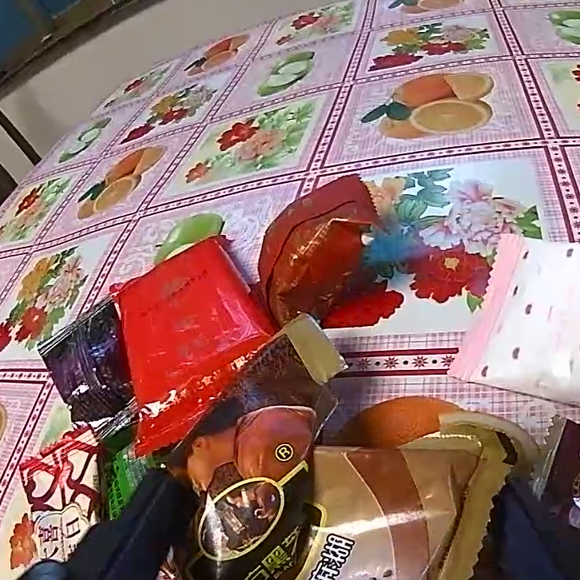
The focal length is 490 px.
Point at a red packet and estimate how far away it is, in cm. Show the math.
Pixel: (194, 319)
Opposite edges: (130, 374), (258, 301)
Span in the image = √((258 - 130)² + (374 - 301)²) = 147 px
Physical span ≈ 5.5 cm
Depth = focal length × physical span / span in the image = 490 × 5.5 / 147 = 18.3 cm
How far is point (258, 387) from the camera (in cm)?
11.9
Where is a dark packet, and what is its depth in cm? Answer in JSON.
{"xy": [83, 355], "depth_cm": 19.4}
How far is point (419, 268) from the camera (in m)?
0.183
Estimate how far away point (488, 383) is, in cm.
14.3
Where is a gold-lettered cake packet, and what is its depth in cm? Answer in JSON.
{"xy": [331, 575], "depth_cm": 9.0}
